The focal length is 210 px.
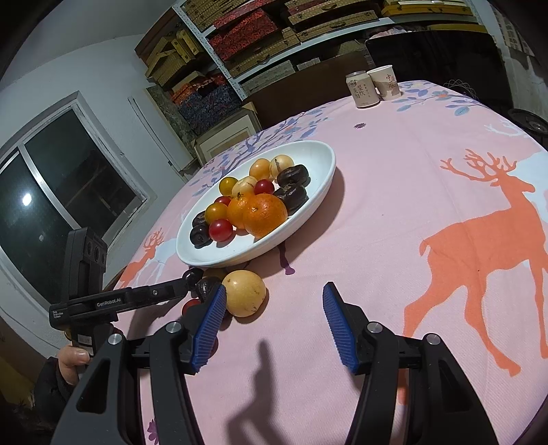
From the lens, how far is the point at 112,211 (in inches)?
45.65

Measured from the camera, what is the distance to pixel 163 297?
0.195m

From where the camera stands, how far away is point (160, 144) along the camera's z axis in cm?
139.1

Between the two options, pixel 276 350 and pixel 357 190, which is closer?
pixel 276 350

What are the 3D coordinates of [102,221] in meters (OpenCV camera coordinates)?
(-1.184, -0.079, 1.085)

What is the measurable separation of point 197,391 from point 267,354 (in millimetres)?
80

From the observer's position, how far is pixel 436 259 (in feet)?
0.399

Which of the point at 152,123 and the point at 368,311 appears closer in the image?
the point at 368,311

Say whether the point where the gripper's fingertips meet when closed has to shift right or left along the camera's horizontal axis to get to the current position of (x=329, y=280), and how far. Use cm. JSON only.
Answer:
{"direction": "right", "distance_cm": 4.3}

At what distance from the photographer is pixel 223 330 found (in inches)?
7.17

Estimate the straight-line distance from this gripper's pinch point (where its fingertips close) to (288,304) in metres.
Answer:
0.046

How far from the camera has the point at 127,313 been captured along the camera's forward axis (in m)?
0.294

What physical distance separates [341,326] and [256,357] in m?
0.095

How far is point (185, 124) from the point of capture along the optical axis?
1575 millimetres

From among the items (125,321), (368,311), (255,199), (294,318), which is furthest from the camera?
(125,321)

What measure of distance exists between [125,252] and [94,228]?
298 millimetres

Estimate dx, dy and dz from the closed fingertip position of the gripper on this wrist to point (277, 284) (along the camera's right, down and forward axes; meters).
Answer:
(0.001, 0.011, 0.062)

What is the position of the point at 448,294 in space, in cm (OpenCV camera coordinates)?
(11.5, 4.0, 10.0)

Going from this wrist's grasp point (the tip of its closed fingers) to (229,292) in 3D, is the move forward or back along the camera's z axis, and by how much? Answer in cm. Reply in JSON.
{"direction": "forward", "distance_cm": 3.6}

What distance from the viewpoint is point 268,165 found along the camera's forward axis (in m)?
0.317

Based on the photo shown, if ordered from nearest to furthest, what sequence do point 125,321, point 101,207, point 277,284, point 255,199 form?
point 277,284
point 255,199
point 125,321
point 101,207

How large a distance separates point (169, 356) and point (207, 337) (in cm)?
2.3

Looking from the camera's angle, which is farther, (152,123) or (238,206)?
(152,123)

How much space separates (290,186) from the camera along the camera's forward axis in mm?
244

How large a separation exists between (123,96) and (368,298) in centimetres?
193.7

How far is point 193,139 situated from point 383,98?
5.558 feet

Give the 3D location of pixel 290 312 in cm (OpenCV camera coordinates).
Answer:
(1.2, 6.4, 16.3)
